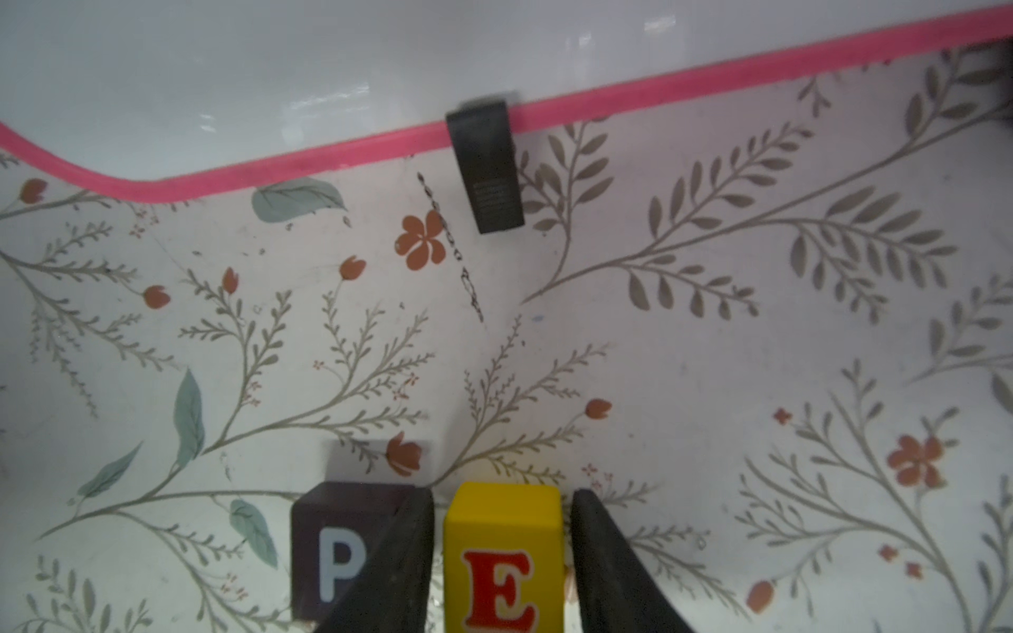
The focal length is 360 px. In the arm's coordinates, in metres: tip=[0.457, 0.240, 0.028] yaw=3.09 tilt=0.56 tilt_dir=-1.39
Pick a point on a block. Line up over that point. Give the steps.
Block: at (504, 519)
Where the gripper would land: (503, 514)
Offset right in the image: about 0.002 m
Offset up in the image: about 0.003 m
Image right, in the arm's axes = (cos(yaw), sin(yaw)) = (cos(3.09), sin(3.09)) = (-0.999, 0.052)
Image up, in the arm's axes = (-sin(yaw), cos(yaw)) = (-0.052, -0.999)
Move = offset right * image right + offset up * image up = 0.002 * (-0.999, 0.052) + 0.003 * (-0.052, -0.999) = (-0.002, -0.003) m
New position = tip + move = (0.457, 0.240) + (-0.002, -0.003) = (0.455, 0.237) m
Length of the move = sqrt((-0.002)^2 + (-0.003)^2) = 0.004 m
Lined up to begin with (within 0.02 m)? 0.004 < 0.02, so yes
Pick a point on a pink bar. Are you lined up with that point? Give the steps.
Pink bar: at (290, 168)
Where the gripper would land: (503, 514)
Offset right in the image: about -0.051 m
Offset up in the image: about 0.082 m
Image right, in the arm's axes = (cos(yaw), sin(yaw)) = (cos(3.09), sin(3.09)) = (-0.999, 0.052)
Image up, in the arm's axes = (-sin(yaw), cos(yaw)) = (-0.052, -0.999)
Move = offset right * image right + offset up * image up = -0.051 * (-0.999, 0.052) + 0.082 * (-0.052, -0.999) = (0.047, -0.085) m
New position = tip + move = (0.457, 0.240) + (0.047, -0.085) = (0.504, 0.155) m
Length of the move = sqrt(0.047^2 + (-0.085)^2) = 0.097 m
Lined up (within 0.02 m)? 0.097 >= 0.02, so no
